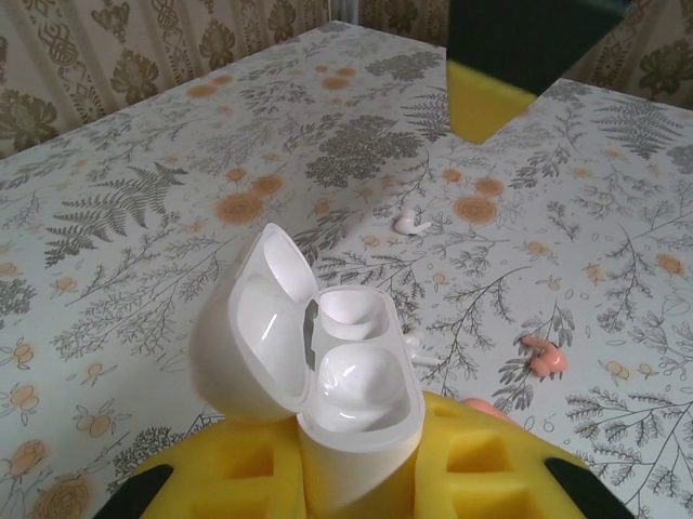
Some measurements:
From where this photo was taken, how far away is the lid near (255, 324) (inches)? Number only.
2.7
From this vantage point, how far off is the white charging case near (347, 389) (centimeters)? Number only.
7.5
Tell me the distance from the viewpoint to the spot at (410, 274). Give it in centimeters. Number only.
33.8
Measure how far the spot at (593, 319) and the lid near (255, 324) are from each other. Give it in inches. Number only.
12.2
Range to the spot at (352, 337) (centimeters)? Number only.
9.3
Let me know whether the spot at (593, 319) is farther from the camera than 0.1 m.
yep
